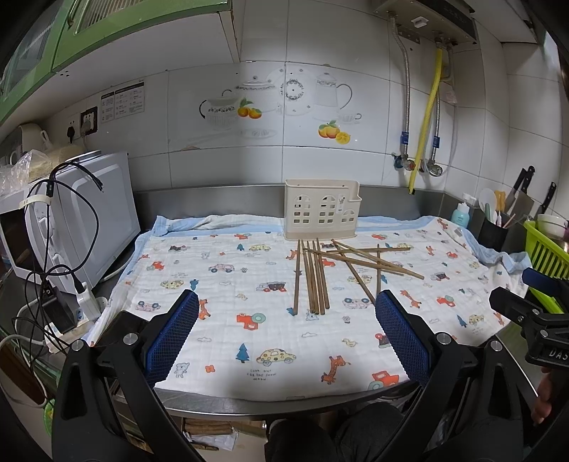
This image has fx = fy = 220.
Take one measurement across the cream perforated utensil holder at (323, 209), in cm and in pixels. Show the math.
Actual span ≈ 15.2 cm
Opposite edges: (322, 180), (322, 238)
Span in the image = 238 - 180 = 58 px
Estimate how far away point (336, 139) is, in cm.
58.9
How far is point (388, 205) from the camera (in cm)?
68.0
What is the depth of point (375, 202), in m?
0.67
